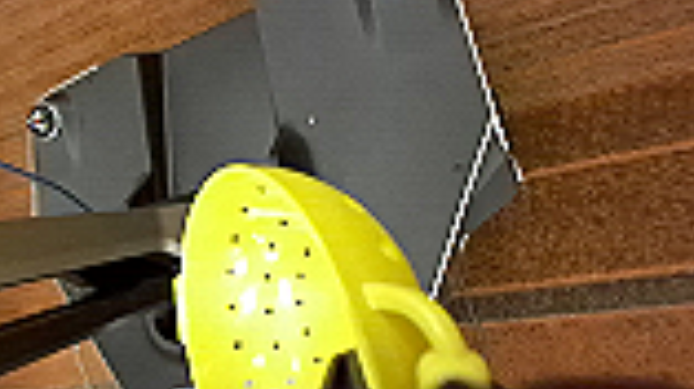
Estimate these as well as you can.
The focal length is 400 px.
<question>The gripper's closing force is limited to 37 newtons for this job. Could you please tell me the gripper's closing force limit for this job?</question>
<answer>The gripper's closing force is limited to 37 newtons.</answer>
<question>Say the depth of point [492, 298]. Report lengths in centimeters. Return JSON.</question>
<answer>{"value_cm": 67.9}</answer>
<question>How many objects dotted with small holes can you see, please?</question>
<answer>Just one.</answer>
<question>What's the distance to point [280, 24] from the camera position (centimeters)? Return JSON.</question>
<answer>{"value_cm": 48.0}</answer>
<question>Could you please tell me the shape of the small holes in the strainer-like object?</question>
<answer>The small holes look round.</answer>
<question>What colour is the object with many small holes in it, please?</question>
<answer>It is bright yellow.</answer>
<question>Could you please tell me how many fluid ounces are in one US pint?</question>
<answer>There are 16 US fluid ounces in one US pint.</answer>
